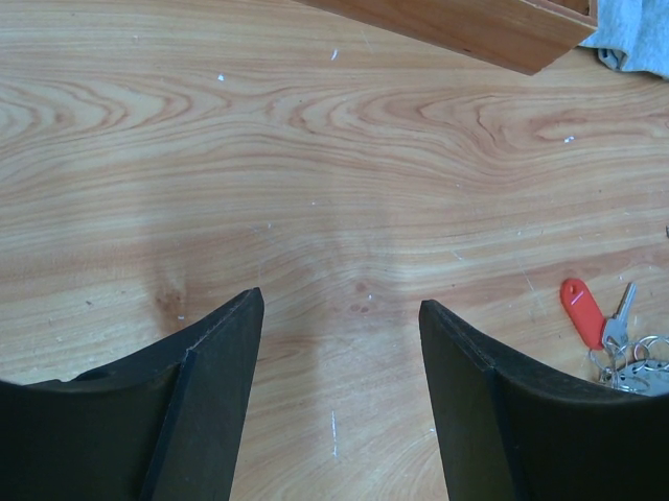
How far do you reckon the surface at (434, 339) is from the surface at (73, 61)? A rough figure will do.
Answer:
Roughly 20 cm in a straight line.
What's the z-distance of the surface at (434, 339) from the camera? A rough figure will do.
Answer:
Maybe 12 cm.
How far back is the surface at (339, 310) relative to the surface at (169, 424), as seen by the camera? A rough figure will do.
Answer:
13 cm farther.
Between the surface at (459, 124) and the surface at (73, 61), which is at greater depth?
Answer:
The surface at (459, 124), it's more distant.
How far away does the surface at (335, 46) sit from the point where this was shot? A rough figure will do.
Answer:
Approximately 23 cm.
quick q: the surface at (134, 130) under 9 cm from the cam? (Y/N)
Answer:
N
The surface at (339, 310) is how far from the surface at (459, 124)? A rough figure will do.
Answer:
Somewhere around 13 cm.
